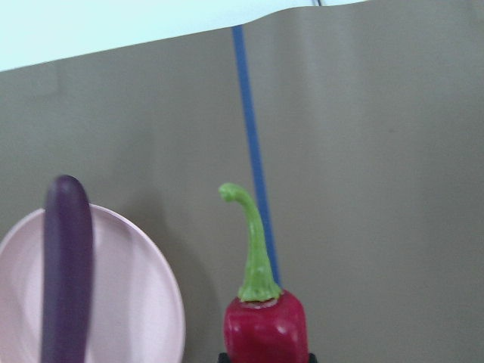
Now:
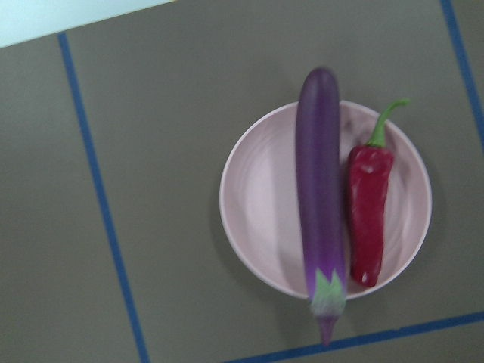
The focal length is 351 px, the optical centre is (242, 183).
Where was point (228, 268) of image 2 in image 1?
out of view
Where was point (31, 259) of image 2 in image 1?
out of view
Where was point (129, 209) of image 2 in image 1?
out of view
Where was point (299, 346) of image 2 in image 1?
out of view
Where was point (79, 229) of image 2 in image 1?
out of view
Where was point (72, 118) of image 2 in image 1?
out of view
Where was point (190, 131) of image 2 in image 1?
out of view
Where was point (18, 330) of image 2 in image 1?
out of view
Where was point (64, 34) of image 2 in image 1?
out of view
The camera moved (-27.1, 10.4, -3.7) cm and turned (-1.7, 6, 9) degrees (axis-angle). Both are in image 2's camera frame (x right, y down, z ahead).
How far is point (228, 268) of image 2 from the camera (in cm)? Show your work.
Same point in image 1: out of view, so can't triangulate
Estimated depth ≈ 37.4 cm
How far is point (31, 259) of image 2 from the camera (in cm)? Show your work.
Same point in image 1: out of view, so can't triangulate
Estimated depth ≈ 39.0 cm
